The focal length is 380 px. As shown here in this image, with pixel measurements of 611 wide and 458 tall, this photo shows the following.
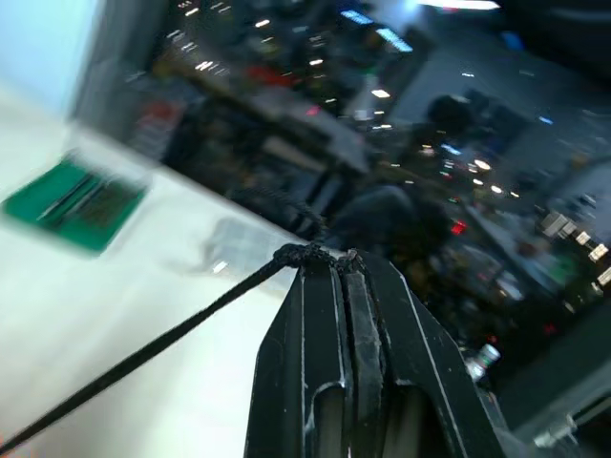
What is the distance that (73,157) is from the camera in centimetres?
52.3

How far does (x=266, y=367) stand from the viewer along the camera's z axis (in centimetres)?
6.4

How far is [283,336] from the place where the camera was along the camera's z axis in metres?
0.07

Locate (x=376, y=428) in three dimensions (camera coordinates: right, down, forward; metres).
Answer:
(0.012, 0.033, 0.060)

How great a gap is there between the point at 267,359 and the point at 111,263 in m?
0.40

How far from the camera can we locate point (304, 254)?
8.8cm

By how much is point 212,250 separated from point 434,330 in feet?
1.59

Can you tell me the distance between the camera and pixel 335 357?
0.06m

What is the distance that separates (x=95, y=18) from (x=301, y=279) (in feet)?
2.78

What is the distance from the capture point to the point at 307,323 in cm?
6.6

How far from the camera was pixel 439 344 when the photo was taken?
0.07 metres

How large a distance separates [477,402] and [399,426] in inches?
0.50

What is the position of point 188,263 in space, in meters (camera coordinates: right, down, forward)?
(-0.144, 0.049, 0.482)

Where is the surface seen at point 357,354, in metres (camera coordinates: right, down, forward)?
(0.010, 0.022, 0.063)

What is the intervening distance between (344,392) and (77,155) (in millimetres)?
541

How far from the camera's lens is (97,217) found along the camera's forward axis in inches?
17.53

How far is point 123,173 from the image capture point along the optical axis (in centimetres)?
50.2
